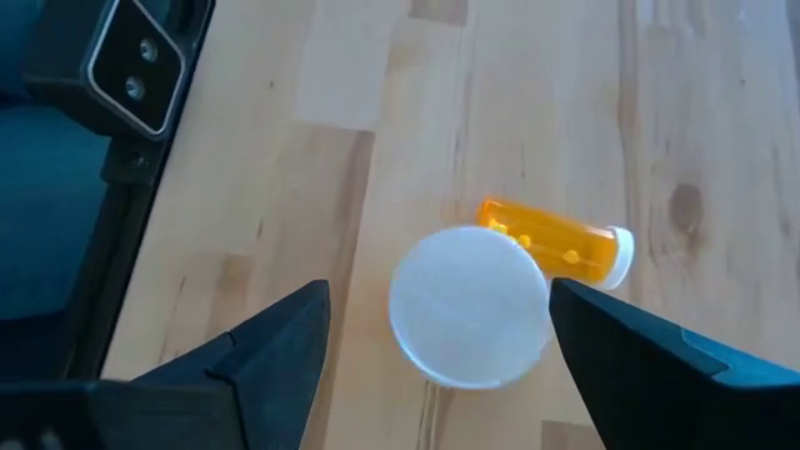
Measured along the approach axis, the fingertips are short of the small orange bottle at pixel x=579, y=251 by 0.063 m.
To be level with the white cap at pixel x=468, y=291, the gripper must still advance 0.006 m.
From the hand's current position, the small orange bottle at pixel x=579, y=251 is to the right.
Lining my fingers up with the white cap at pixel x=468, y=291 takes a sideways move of 0.006 m to the right.
